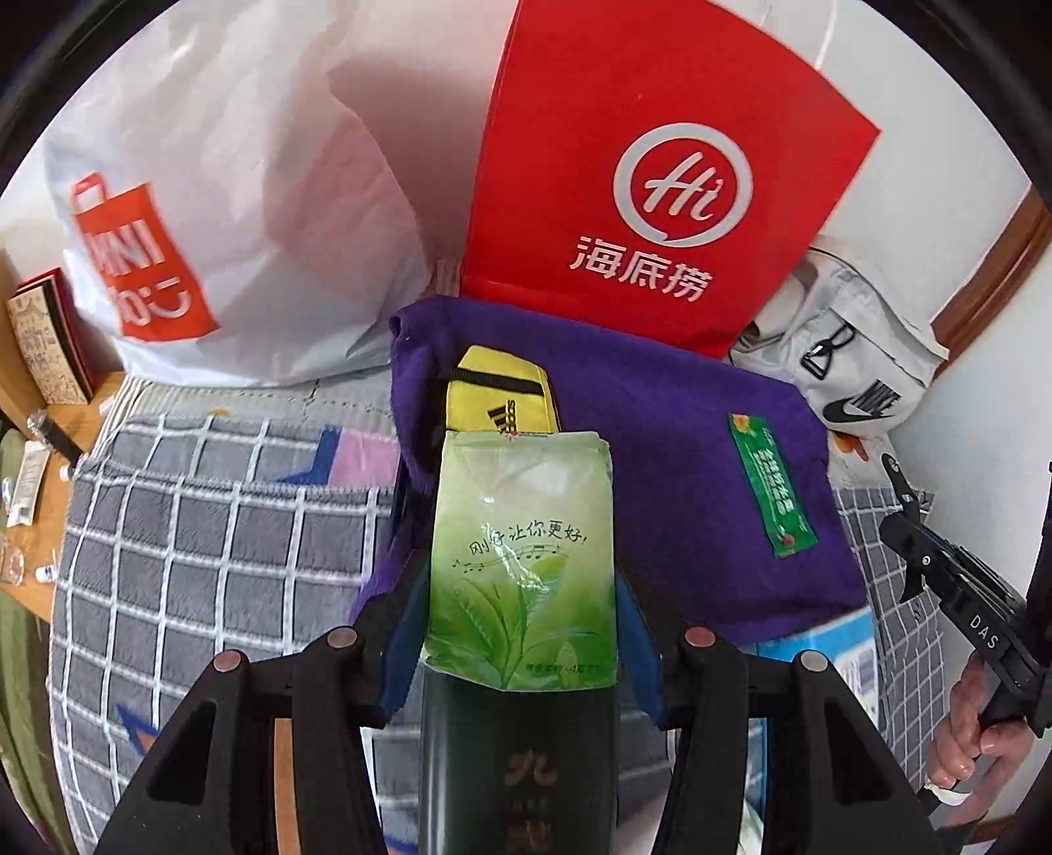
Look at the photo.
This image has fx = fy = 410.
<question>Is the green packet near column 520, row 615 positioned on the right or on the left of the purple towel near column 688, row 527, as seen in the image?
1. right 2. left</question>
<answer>2. left</answer>
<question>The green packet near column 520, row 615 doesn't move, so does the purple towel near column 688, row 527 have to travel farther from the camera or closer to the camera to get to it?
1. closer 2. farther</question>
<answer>1. closer</answer>
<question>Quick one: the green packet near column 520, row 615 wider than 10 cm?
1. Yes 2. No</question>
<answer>2. No</answer>
